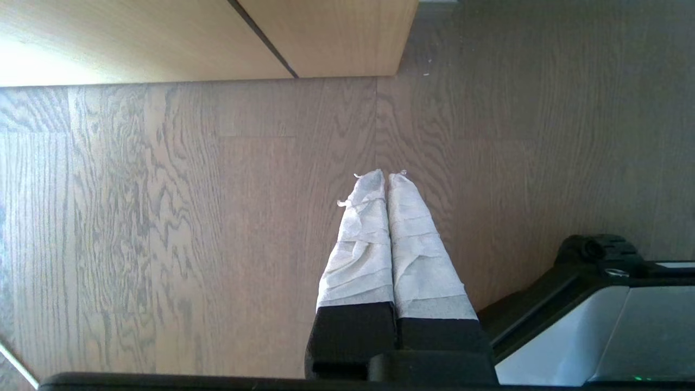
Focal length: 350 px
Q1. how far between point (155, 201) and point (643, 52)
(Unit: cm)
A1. 83.0 centimetres

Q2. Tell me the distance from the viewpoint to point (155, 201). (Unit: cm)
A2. 60.6 centimetres

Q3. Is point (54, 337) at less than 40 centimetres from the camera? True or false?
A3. false

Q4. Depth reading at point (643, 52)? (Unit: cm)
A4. 54.9 centimetres

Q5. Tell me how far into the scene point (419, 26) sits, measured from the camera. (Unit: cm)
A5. 55.9 centimetres

